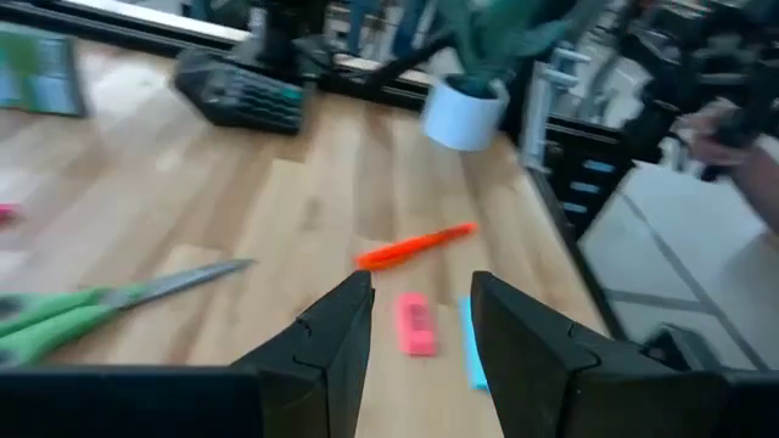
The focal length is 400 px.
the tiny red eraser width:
3 centimeters
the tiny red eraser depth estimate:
30 centimeters
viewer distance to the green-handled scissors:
24 centimeters
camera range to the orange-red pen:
35 centimeters
